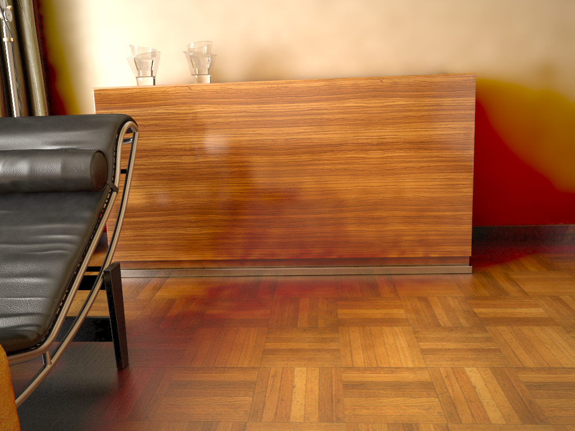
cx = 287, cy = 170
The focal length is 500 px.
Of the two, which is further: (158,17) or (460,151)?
(158,17)

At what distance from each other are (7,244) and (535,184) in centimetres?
242

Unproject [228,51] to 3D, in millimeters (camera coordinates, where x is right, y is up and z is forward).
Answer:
(-308, 619, 2581)

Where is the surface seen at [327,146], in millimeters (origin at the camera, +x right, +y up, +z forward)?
(175, 107, 2189)

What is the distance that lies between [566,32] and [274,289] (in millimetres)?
1902

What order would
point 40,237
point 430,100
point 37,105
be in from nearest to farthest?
point 40,237 → point 430,100 → point 37,105

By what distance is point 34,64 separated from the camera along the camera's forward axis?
2415 millimetres

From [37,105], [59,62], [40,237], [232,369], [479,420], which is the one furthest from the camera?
[59,62]

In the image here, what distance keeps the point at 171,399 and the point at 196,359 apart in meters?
0.21

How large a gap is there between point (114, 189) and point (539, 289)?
68.0 inches

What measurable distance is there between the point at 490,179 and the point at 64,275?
2111 mm

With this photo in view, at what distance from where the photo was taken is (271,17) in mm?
2536

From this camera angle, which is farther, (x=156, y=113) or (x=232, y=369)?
(x=156, y=113)

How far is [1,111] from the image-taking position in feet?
7.67

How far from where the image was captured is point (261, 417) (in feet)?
4.36

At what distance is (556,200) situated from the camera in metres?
2.61

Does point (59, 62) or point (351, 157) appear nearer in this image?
point (351, 157)

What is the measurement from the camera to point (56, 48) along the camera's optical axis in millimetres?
2634

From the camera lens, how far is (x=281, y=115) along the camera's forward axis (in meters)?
2.18

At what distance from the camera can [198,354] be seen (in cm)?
165

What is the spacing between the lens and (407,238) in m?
2.24

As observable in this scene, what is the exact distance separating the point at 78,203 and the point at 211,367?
2.18 ft

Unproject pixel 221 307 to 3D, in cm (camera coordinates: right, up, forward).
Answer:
(-27, -55, 201)
